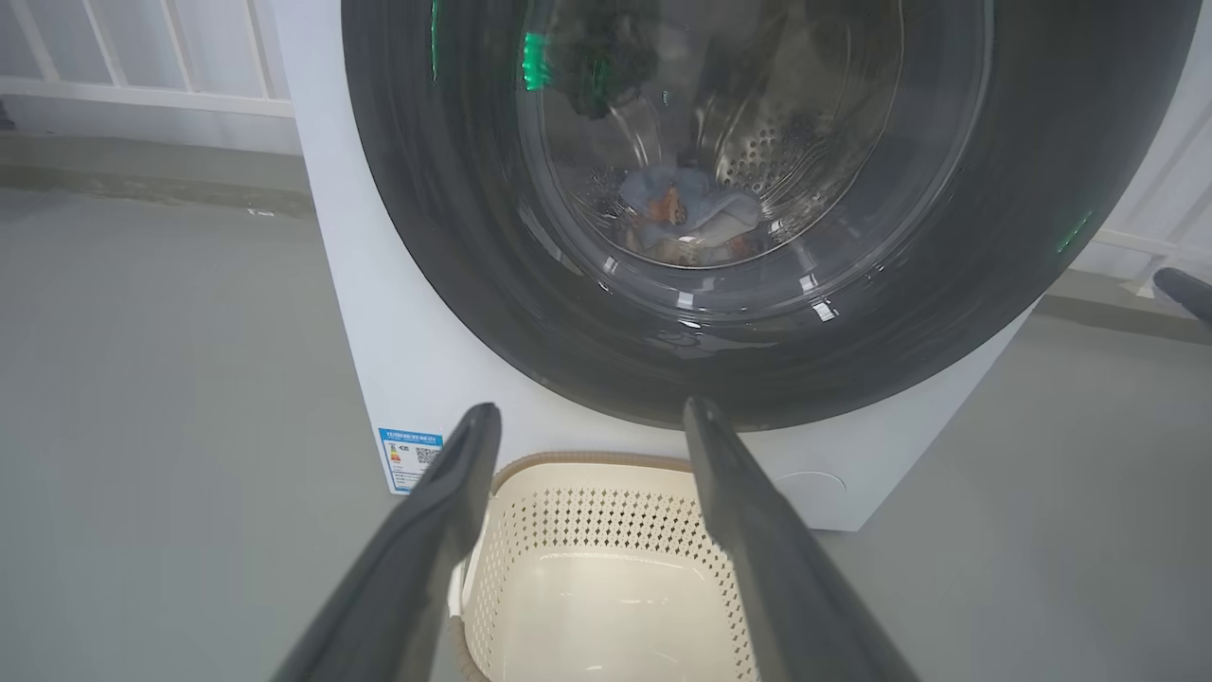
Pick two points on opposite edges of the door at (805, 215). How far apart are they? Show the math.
True span ≈ 45.5 cm
Edge pixels: (389, 215), (1107, 215)
Span in pixels = 1107 - 389 = 718 px
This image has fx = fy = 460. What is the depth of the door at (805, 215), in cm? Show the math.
Distance = focal length * true span / span in pixels = 460 * 45.5 / 718 = 29.2 cm
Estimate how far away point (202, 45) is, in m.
0.875
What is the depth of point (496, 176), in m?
0.316
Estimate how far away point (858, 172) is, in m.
0.352
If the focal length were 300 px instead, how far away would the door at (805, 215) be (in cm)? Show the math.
Distance = focal length * true span / span in pixels = 300 * 45.5 / 718 = 19.0 cm
